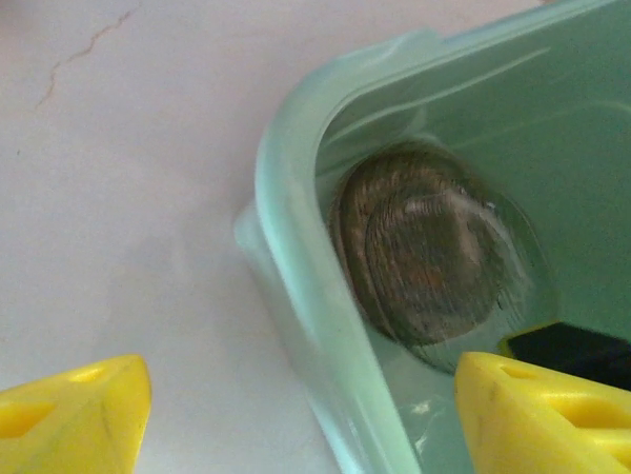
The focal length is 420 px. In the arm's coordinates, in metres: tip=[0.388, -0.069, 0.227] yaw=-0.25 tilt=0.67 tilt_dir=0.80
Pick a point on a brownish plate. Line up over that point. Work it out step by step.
Brownish plate: pixel (421, 248)
Where the gripper would land: (192, 307)
Gap right in the picture ≈ 0.162 m
Gap up in the picture ≈ 0.039 m
Picture right, in the arm's axes = (cos(yaw), sin(yaw)) = (cos(-0.25), sin(-0.25)) = (0.969, -0.247)
Picture up, in the arm's axes = (-sin(yaw), cos(yaw)) = (0.247, 0.969)
Move = gap right × picture right + gap up × picture up = 0.162 × (0.969, -0.247) + 0.039 × (0.247, 0.969) = (0.167, -0.002) m
Goal = tip + move = (0.388, -0.069) + (0.167, -0.002) = (0.555, -0.071) m
Distance to move = √(0.167² + (-0.002)²) = 0.167 m
Lined up already (within 0.02 m)? 0.167 ≥ 0.02, so no
